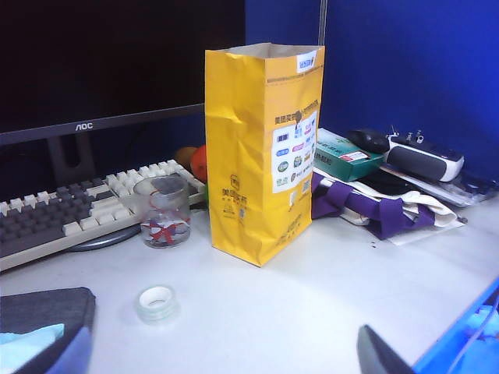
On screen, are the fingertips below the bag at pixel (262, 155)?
yes
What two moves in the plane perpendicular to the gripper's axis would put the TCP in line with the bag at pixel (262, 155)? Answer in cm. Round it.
1 to the right, then 9 down
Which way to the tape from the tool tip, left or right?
left
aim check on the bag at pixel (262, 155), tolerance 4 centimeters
no
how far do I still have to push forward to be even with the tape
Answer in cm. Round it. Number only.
24
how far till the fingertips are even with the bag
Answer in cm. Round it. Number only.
32
